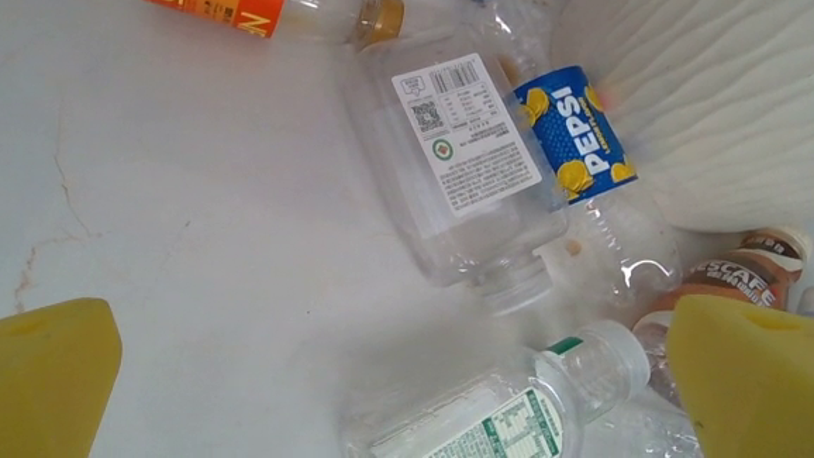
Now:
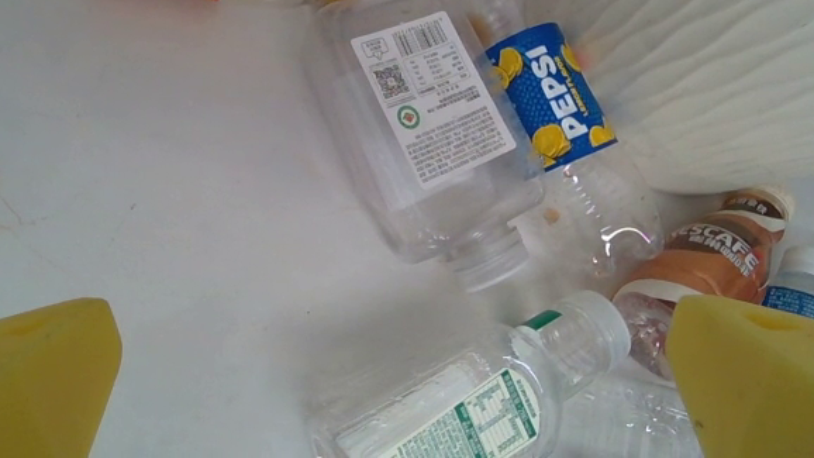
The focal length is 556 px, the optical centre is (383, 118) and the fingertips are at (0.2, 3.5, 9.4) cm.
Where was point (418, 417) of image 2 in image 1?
[445, 431]
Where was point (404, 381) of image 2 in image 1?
[433, 396]
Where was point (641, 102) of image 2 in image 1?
[660, 141]
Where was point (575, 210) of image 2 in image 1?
[597, 243]
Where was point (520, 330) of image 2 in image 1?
[543, 354]
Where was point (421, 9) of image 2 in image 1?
[455, 50]
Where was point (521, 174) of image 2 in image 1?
[546, 206]
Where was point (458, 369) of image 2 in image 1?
[484, 387]
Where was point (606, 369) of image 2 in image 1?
[626, 397]
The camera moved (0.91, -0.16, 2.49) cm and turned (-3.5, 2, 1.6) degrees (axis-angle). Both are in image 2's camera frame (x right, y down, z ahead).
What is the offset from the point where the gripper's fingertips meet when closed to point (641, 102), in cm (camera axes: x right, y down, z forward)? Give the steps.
Same point in image 1: (660, 141)
Lens distortion: small
Corrected for the turn = (660, 141) rotated by (3.5, -2, -1.6) degrees = (636, 100)
Parallax in x = 636 - 641 = -5 px, too small to triangulate
Estimated depth ~ 30.3 cm
Right of the camera = (x - centre x) * depth / focal length = (641 - 383) * 30.3 / 556 = 14.1 cm
Down from the camera = (y - centre y) * depth / focal length = (102 - 118) * 30.3 / 556 = -0.9 cm
Offset = (right, down, depth) - fingertips = (14.1, -0.9, 30.3) - (0.2, 3.5, 9.4) = (13.9, -4.4, 20.9) cm
Is that point where the fingertips would close? no
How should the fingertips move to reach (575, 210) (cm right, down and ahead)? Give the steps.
Same point in image 1: (597, 243)
Lens distortion: small
Corrected for the turn = (597, 243) rotated by (3.5, -2, -1.6) degrees = (576, 201)
Parallax in y = 201 - 210 = -9 px, too small to triangulate
Estimated depth ~ 30.1 cm
Right of the camera = (x - centre x) * depth / focal length = (575 - 383) * 30.1 / 556 = 10.4 cm
Down from the camera = (y - centre y) * depth / focal length = (210 - 118) * 30.1 / 556 = 5.0 cm
Offset = (right, down, depth) - fingertips = (10.4, 5.0, 30.1) - (0.2, 3.5, 9.4) = (10.2, 1.5, 20.7) cm
Is that point where the fingertips would close? no
